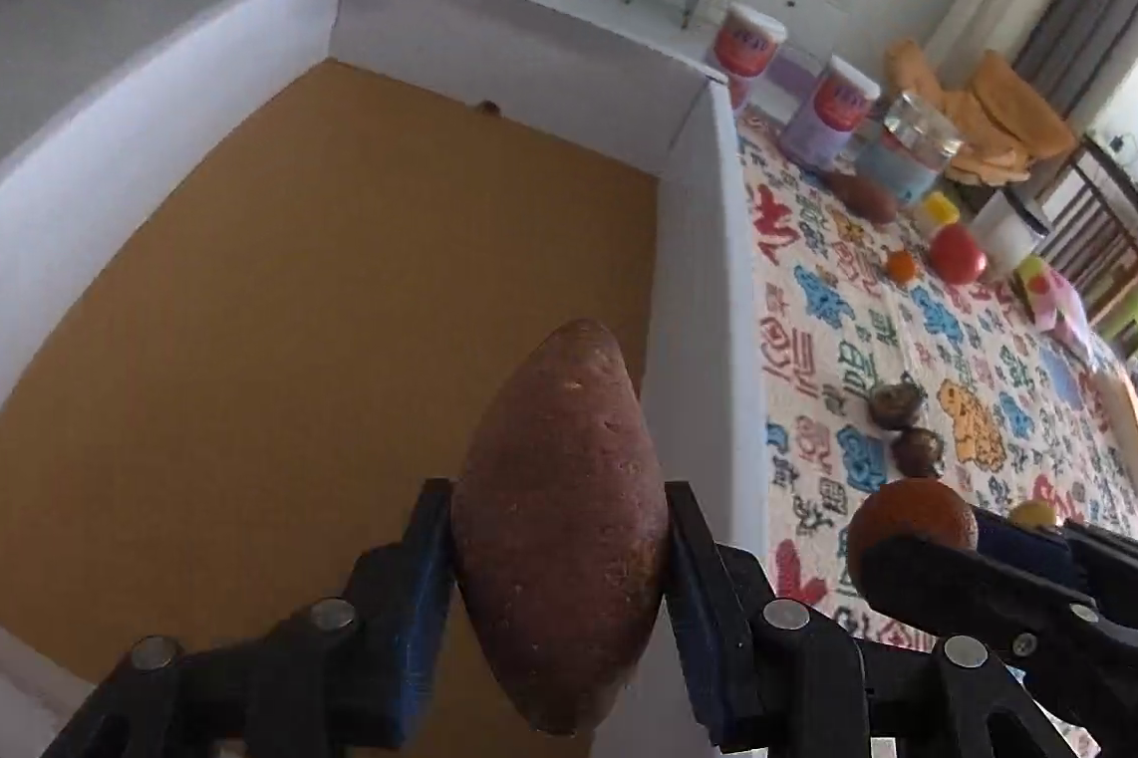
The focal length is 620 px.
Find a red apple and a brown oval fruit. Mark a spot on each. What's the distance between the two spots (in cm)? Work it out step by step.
Red apple: pixel (957, 257), depth: about 54.9 cm
Brown oval fruit: pixel (558, 508), depth: about 9.3 cm
Gap across the image: about 44.4 cm
Depth gap = 54.9 - 9.3 = 45.6 cm
Distance = sqrt(gap across the image^2 + depth gap^2) = sqrt(44.4^2 + 45.6^2) = 63.6 cm
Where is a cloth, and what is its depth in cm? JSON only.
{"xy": [1017, 414], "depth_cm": 47.4}
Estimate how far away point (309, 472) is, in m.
0.24
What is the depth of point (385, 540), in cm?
23.2
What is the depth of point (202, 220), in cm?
29.5
